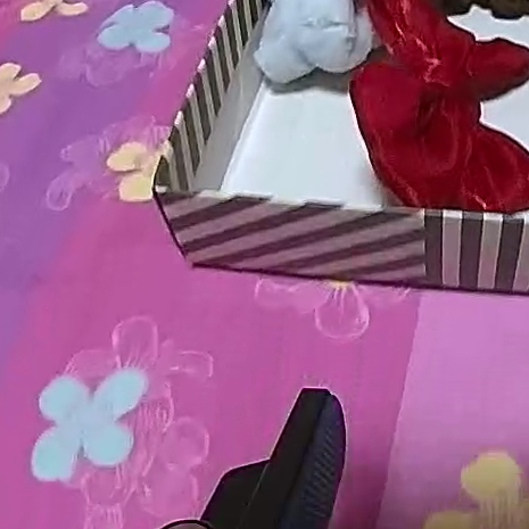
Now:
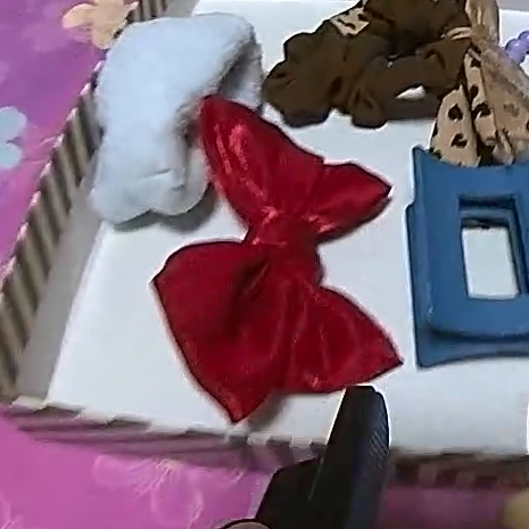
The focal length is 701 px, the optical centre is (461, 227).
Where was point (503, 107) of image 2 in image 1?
out of view
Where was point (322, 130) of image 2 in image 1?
[466, 19]
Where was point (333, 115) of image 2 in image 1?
[474, 8]
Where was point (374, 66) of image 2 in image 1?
out of view
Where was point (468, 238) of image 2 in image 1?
out of view
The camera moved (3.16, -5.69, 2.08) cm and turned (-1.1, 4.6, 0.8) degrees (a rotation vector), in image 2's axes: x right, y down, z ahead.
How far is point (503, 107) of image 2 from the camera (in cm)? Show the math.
In image 1: out of view, so can't triangulate
Depth ≈ 23.6 cm
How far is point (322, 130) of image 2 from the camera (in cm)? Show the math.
In image 1: (466, 19)
Lens distortion: too large to triangulate
Depth ≈ 26.8 cm
